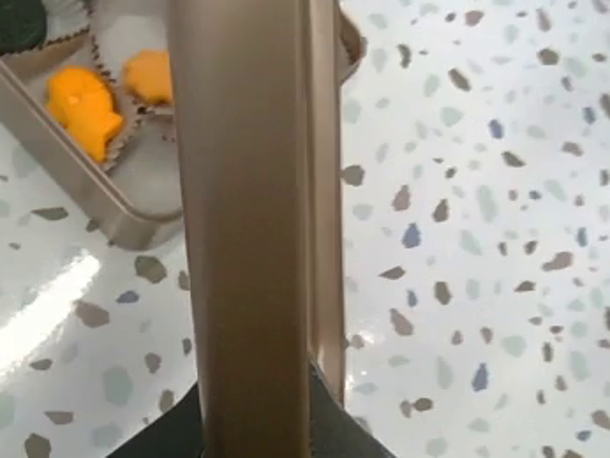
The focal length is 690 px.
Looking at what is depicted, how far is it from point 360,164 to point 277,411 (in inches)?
15.40

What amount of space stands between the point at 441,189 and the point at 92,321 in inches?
9.82

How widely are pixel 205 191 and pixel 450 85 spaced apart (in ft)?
1.547

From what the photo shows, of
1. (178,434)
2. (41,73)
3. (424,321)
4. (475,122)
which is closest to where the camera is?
(178,434)

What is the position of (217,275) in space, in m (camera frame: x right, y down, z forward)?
(-0.008, 0.005, 0.067)

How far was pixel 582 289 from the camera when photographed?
0.502m

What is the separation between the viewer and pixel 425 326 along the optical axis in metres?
0.441

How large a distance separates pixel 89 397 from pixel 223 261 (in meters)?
0.315

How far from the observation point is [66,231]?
0.372 m

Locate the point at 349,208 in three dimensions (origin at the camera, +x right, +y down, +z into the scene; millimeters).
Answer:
(29, -13, 445)

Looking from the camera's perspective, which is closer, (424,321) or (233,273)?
(233,273)

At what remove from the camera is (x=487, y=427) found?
43.7 centimetres

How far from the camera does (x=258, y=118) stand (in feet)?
0.206

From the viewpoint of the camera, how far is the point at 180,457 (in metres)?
0.086

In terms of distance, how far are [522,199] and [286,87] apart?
0.471m

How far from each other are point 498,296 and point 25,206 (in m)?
0.306

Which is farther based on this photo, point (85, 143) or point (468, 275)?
point (468, 275)

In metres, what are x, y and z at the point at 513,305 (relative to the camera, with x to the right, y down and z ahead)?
(0.145, 0.053, 0.474)

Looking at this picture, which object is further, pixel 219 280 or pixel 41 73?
pixel 41 73

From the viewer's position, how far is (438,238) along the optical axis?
46.6 cm

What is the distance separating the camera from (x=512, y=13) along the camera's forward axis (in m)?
0.558

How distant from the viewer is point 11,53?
372 millimetres

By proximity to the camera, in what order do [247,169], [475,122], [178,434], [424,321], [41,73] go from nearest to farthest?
[247,169] < [178,434] < [41,73] < [424,321] < [475,122]
